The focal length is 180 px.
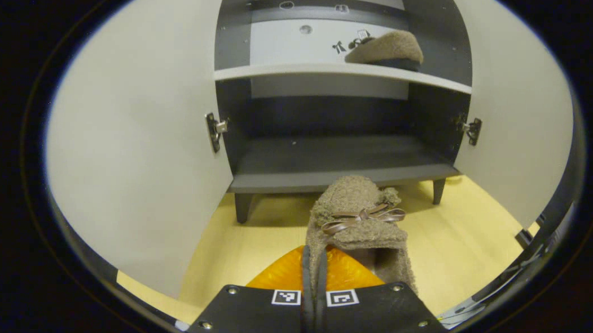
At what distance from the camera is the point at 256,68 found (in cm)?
21.6

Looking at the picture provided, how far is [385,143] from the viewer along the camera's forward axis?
427 millimetres

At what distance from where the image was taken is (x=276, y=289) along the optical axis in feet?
0.250

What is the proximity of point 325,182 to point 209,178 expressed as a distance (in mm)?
175

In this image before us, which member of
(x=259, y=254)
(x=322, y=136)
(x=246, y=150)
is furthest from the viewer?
(x=322, y=136)

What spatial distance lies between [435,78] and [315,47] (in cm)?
36.0

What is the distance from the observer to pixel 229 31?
0.248m

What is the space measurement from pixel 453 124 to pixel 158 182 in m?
0.512

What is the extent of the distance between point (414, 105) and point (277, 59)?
444 millimetres

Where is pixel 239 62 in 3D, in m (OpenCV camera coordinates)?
(-0.145, -0.281, 0.355)

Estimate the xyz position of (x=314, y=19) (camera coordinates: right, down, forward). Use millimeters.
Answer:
(42, -489, 358)

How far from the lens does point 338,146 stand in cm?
41.4

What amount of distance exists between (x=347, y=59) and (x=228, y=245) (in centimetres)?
52.4

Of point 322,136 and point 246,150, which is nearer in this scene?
point 246,150

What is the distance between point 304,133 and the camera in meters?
0.508

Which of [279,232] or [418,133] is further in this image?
[418,133]

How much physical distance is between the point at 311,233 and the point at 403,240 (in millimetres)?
78

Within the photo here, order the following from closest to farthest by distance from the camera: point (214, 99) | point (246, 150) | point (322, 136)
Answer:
point (214, 99)
point (246, 150)
point (322, 136)

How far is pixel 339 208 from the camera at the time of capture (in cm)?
16.0

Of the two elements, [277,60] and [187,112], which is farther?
[277,60]

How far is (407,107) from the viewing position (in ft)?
1.550

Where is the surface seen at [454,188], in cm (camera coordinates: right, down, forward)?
(46.7, 8.7, 38.3)

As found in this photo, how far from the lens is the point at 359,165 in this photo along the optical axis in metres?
0.331
